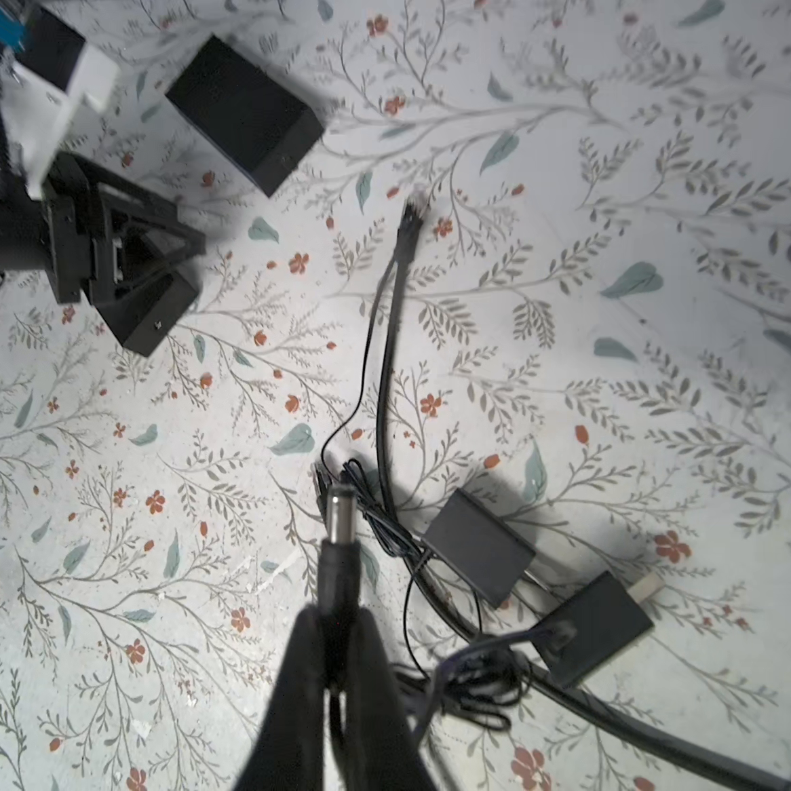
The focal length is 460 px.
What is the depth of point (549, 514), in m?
0.251
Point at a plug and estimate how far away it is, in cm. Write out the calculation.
Position in the image: (598, 619)
Edges: (544, 662), (659, 577)
Span in pixels = √((659 − 544)² + (662 − 577)²) = 143 px
True span ≈ 6.9 cm
Distance = focal length × true span / span in pixels = 460 × 6.9 / 143 = 22.2 cm
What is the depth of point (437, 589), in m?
0.264
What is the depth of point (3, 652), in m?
0.366
